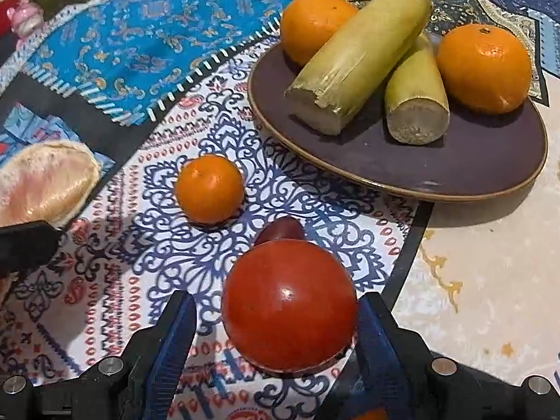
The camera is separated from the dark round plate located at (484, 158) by 163 mm.
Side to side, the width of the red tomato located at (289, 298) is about 46 mm.
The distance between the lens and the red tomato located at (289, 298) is 103 mm.
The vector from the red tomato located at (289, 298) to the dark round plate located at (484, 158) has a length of 139 mm.
